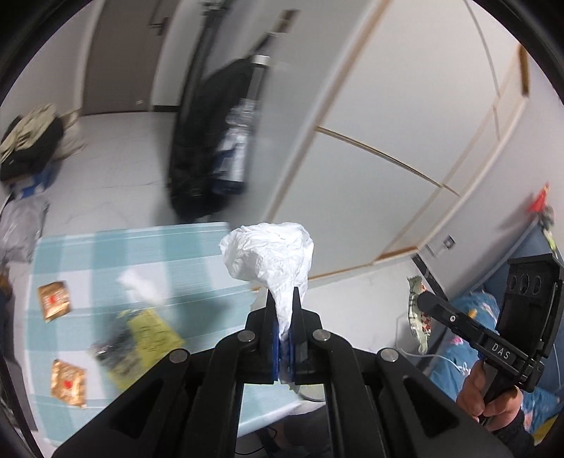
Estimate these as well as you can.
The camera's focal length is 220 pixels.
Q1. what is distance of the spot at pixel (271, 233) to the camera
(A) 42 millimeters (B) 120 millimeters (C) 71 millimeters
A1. (B) 120 millimeters

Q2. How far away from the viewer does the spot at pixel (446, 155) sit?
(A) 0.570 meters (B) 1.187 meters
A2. (A) 0.570 meters

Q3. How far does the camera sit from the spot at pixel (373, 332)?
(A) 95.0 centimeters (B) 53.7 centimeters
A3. (A) 95.0 centimeters

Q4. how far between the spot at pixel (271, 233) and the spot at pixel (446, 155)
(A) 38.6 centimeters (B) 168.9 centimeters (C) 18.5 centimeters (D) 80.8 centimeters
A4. (D) 80.8 centimeters

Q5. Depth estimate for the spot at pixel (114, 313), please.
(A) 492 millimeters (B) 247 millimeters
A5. (B) 247 millimeters

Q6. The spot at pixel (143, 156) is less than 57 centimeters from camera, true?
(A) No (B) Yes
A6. (A) No

